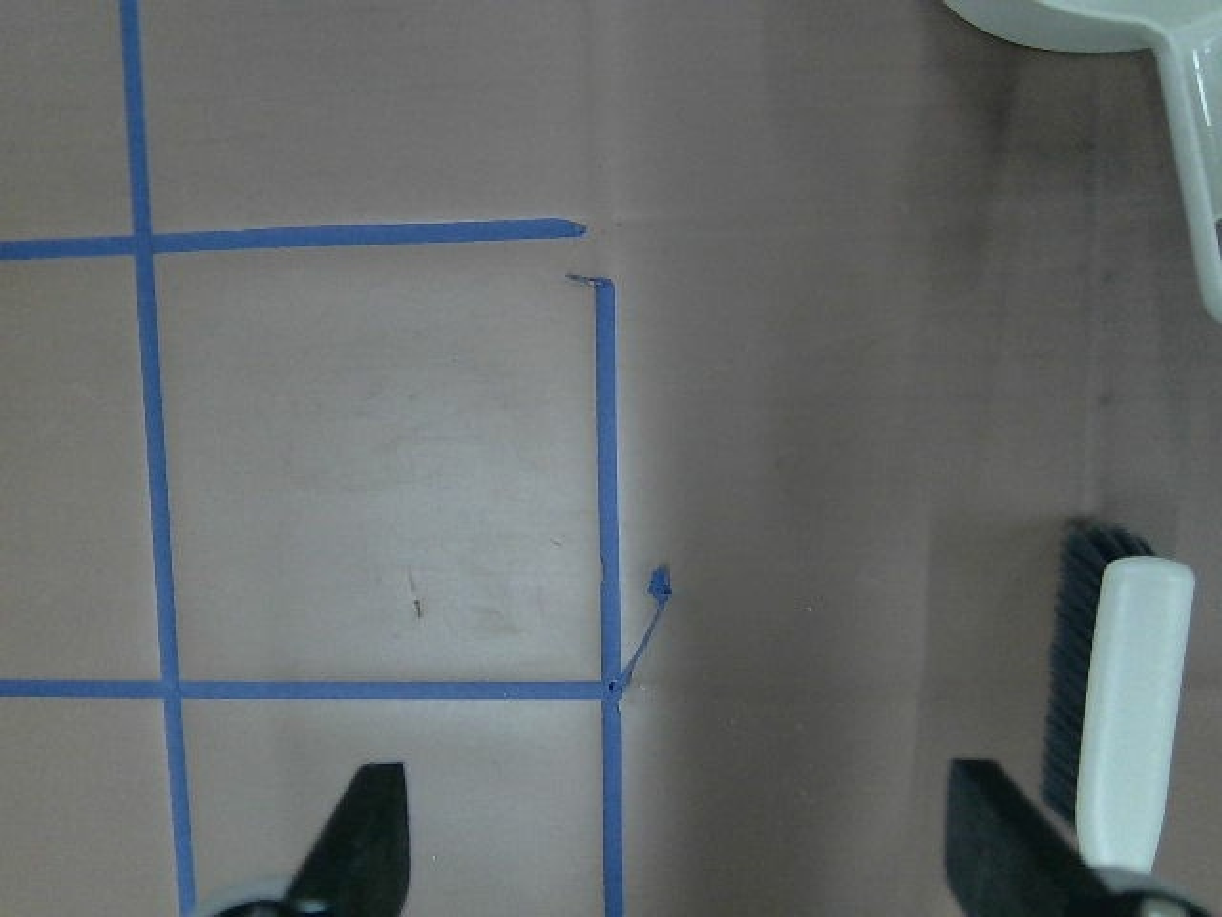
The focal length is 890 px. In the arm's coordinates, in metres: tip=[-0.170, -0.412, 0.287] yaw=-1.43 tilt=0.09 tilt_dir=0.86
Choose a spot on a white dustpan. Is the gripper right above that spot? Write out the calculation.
White dustpan: at (1180, 29)
Where the gripper would land: (680, 547)
Offset right in the picture ≈ 0.207 m
Offset up in the picture ≈ 0.219 m
Picture right, in the arm's axes = (cos(yaw), sin(yaw)) = (cos(-1.43), sin(-1.43)) = (0.140, -0.990)
Picture up, in the arm's axes = (-sin(yaw), cos(yaw)) = (0.990, 0.140)
Move = offset right × picture right + offset up × picture up = 0.207 × (0.140, -0.990) + 0.219 × (0.990, 0.140) = (0.246, -0.174) m
Target = tip + move = (-0.170, -0.412) + (0.246, -0.174) = (0.076, -0.586) m
Length of the move = √(0.246² + (-0.174)²) = 0.301 m
Lined up (within 0.02 m)? 0.301 ≥ 0.02, so no
